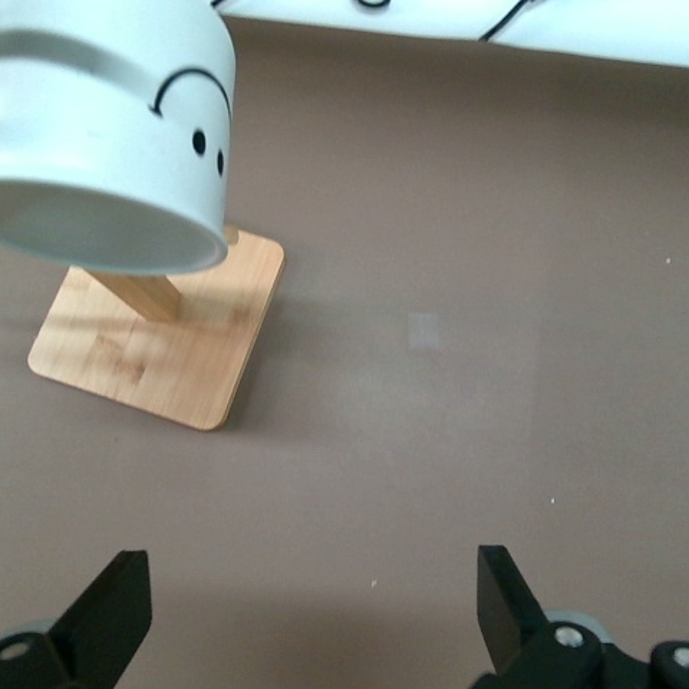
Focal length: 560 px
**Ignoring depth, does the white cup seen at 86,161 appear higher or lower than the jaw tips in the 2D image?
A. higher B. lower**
A. higher

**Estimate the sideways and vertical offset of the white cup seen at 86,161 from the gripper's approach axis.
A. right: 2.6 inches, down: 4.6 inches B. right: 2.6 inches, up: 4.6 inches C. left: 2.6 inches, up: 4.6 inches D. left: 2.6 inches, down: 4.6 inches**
C. left: 2.6 inches, up: 4.6 inches

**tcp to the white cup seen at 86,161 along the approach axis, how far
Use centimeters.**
0.6 centimeters

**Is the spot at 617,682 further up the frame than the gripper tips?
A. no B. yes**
A. no

